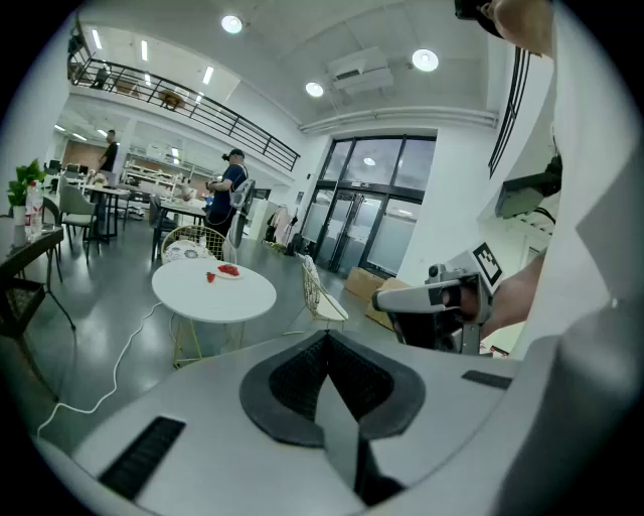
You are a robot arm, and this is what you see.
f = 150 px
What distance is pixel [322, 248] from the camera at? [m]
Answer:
5.01 m.
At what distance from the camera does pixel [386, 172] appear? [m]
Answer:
3.94 m.
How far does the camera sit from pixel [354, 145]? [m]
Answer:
4.50 m.
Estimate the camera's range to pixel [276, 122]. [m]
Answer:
3.98 m.
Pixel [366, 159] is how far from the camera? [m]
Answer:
4.30 m.
